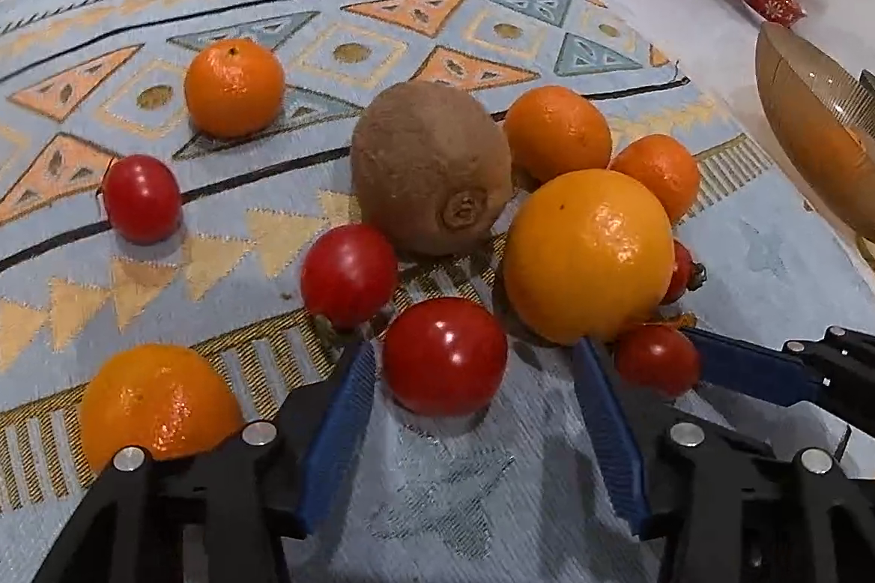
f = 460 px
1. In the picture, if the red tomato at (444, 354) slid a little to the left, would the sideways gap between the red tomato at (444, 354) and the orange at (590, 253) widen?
yes
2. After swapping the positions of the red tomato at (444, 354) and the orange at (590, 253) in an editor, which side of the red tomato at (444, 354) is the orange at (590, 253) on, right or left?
left
